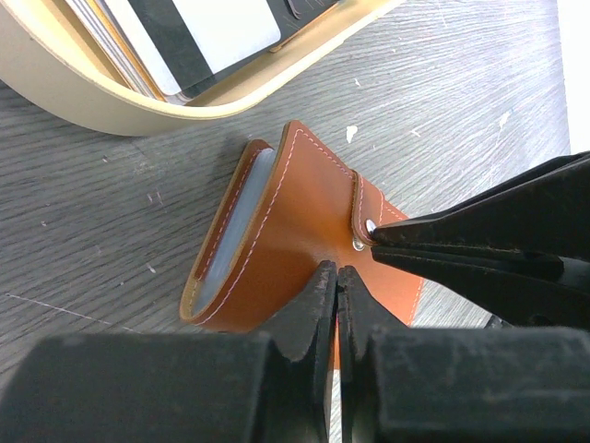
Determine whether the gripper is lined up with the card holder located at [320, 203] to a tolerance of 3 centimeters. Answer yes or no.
Yes.
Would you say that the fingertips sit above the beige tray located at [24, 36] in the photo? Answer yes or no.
No.
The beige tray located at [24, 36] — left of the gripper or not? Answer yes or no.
Yes.
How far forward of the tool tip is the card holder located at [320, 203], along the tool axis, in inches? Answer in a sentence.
The along-axis distance from the fingertips to the card holder located at [320, 203] works out to 0.7 inches.
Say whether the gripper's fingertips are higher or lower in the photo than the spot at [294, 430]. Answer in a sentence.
The gripper's fingertips are higher in the photo.
